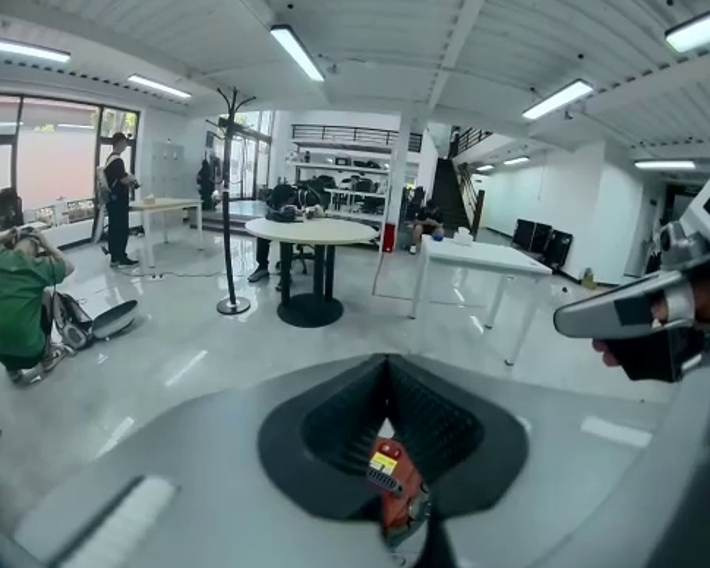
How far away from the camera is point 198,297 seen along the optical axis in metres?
1.835

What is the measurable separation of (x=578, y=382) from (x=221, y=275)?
10.832 ft

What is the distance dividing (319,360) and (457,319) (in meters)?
1.224

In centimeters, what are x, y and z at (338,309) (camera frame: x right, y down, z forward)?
(-13.8, 21.9, 190.0)

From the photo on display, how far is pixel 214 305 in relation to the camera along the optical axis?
1778 mm

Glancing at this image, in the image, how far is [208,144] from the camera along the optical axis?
14.322 feet

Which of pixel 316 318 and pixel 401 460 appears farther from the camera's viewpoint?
pixel 316 318

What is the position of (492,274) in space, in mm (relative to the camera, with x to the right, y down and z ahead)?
(2093, -105, 2990)

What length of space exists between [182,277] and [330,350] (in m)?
1.893

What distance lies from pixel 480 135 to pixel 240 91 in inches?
220.92

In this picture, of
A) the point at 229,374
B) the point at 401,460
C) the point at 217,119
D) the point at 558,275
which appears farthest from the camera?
the point at 217,119

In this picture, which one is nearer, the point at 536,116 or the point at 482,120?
the point at 536,116

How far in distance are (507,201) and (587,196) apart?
8.635 feet

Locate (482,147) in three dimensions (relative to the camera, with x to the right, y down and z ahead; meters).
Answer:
(3.110, -3.379, 4.277)

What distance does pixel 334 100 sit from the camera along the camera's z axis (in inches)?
126.47

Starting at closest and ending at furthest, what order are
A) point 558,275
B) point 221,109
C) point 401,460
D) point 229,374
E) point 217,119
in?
1. point 401,460
2. point 229,374
3. point 558,275
4. point 221,109
5. point 217,119

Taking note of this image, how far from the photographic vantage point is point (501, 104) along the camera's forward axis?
2.278m

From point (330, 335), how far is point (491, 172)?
23.308 ft

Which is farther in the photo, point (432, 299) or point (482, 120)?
point (482, 120)

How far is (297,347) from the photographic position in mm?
1449

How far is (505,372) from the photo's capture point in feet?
4.028

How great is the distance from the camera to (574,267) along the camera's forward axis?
2875 mm

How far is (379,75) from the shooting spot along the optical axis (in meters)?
2.300
